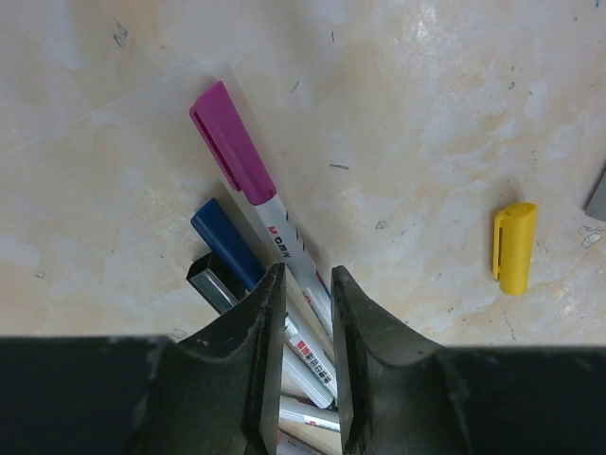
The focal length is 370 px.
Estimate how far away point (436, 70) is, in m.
0.125
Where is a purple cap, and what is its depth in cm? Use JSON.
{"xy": [213, 113], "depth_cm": 11.9}
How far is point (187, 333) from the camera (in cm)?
16.9
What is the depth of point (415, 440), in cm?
4.0
